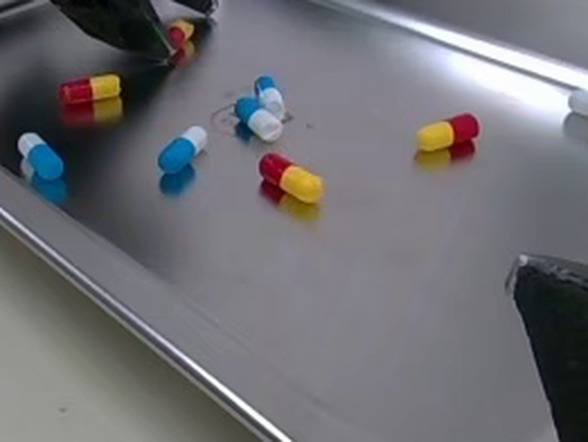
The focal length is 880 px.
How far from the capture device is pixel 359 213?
231 mm

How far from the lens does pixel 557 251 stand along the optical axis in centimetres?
22.0

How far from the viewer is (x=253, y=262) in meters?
0.212

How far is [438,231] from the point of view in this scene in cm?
22.5

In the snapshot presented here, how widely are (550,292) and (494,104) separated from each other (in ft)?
0.609

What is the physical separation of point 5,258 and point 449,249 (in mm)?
108

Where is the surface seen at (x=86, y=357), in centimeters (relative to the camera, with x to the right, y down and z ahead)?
(-4.4, 2.9, 18.2)

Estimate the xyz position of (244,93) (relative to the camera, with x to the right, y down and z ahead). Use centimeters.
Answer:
(-1.7, -4.1, 28.3)

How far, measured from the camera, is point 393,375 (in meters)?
0.183

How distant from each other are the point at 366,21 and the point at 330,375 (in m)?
0.183

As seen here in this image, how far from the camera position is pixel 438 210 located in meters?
0.233

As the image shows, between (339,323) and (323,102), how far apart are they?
10.2 centimetres

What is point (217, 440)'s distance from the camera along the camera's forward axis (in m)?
0.165

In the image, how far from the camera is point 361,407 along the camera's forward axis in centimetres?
17.4

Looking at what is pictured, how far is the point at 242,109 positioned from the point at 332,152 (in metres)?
0.031

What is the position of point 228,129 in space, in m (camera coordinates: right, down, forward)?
(-0.020, -0.027, 0.264)

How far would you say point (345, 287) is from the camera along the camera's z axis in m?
0.205
